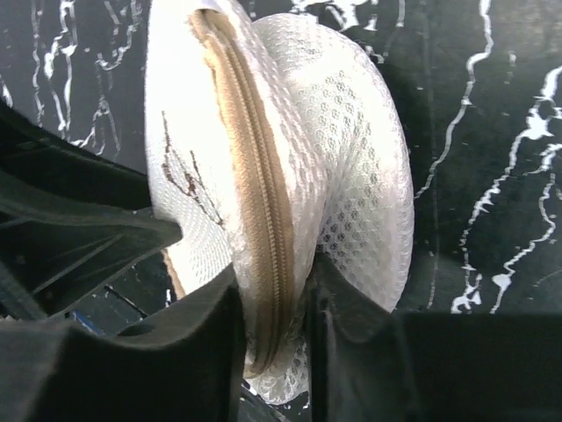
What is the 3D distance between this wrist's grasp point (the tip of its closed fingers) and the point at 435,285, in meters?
0.089

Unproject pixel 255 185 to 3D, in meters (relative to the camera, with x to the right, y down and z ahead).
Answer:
(-0.007, -0.007, 0.101)

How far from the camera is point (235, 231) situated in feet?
0.342

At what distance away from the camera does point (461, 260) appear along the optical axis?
6.95 inches

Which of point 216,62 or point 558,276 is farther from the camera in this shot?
point 558,276

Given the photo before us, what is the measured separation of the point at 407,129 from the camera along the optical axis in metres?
0.174

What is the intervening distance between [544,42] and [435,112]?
4.6 cm

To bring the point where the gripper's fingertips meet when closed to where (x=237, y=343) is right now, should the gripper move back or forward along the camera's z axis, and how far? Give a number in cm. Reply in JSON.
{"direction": "back", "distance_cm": 4.4}

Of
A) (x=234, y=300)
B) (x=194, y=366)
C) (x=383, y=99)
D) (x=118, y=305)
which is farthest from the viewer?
(x=118, y=305)

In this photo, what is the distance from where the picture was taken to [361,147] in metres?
0.142

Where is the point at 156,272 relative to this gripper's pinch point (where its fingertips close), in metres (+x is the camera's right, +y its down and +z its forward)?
(-0.101, 0.032, 0.169)

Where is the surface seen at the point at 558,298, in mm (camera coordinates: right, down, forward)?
(120, 38, 157)

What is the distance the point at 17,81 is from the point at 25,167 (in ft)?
0.719

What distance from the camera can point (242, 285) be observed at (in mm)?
108

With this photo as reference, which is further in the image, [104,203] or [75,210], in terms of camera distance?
[104,203]

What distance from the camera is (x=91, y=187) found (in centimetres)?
21.8

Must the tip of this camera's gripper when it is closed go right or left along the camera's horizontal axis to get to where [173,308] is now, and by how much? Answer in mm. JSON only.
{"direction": "left", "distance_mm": 24}

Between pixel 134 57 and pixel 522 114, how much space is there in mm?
234

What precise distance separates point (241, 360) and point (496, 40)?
0.151 meters

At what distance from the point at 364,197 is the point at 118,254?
0.451 ft

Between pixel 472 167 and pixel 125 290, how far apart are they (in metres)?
0.311

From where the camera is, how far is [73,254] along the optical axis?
18.9cm

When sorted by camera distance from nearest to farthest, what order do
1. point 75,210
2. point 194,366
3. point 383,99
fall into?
1. point 194,366
2. point 383,99
3. point 75,210

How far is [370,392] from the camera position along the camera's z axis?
0.050 m

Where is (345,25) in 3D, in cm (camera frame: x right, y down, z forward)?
(3.0, -8.6, 17.6)

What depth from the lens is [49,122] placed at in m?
0.344
